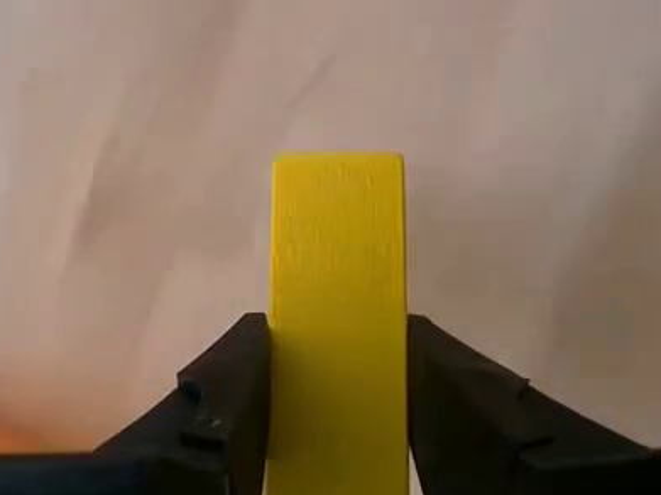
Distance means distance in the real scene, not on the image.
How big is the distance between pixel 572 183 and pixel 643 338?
0.05 m

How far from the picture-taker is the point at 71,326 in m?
0.24

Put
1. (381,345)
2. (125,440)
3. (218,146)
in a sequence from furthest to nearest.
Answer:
(218,146) → (381,345) → (125,440)

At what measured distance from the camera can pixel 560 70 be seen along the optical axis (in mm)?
181

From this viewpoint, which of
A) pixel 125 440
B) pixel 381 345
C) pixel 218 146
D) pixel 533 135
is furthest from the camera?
pixel 218 146

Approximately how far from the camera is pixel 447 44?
190mm

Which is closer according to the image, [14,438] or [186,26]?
[186,26]

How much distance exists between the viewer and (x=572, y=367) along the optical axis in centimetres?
18.3

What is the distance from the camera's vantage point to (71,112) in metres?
0.23

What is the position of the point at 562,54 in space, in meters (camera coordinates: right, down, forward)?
(0.073, -0.062, 0.181)

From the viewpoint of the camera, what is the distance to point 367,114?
7.81 inches

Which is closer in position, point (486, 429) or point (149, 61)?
point (486, 429)

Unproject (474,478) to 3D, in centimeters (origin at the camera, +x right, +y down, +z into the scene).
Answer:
(1.9, 3.1, 7.3)

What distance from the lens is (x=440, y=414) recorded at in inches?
3.28

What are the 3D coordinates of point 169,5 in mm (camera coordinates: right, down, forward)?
(-65, -98, 218)

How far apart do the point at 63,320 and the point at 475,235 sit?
18.1cm

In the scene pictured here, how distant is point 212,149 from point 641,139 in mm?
148

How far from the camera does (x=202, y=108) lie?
0.709 feet

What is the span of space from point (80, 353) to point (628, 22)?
0.24m

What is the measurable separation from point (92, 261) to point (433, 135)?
0.501 ft

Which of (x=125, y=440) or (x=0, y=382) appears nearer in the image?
(x=125, y=440)

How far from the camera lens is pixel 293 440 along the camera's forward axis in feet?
0.29

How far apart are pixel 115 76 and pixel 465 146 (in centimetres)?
14.7
